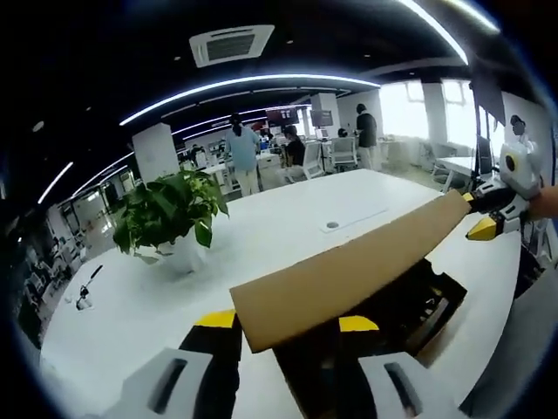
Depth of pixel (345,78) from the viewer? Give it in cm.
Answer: about 331.9 centimetres
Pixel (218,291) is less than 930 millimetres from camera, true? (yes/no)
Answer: yes
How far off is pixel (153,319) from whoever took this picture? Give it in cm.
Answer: about 33.4 centimetres
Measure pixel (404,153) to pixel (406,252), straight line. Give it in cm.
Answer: about 495.6 centimetres
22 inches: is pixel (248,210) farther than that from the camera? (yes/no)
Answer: yes
